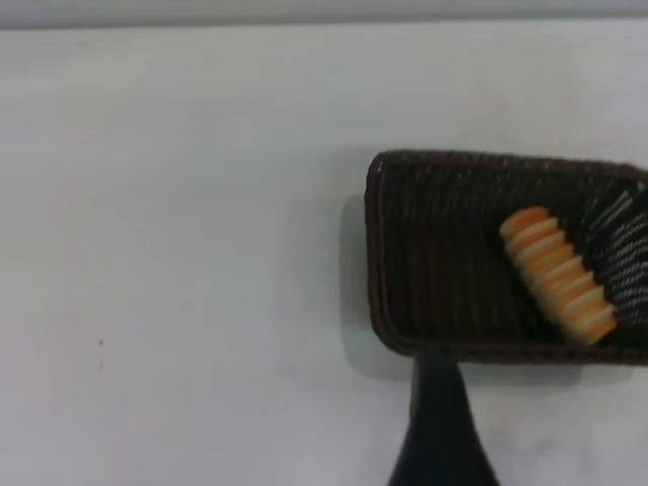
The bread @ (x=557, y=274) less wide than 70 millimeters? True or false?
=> True.
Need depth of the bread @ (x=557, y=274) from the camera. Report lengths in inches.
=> Roughly 23.7 inches.
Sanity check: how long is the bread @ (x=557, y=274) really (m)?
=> Roughly 0.145 meters.
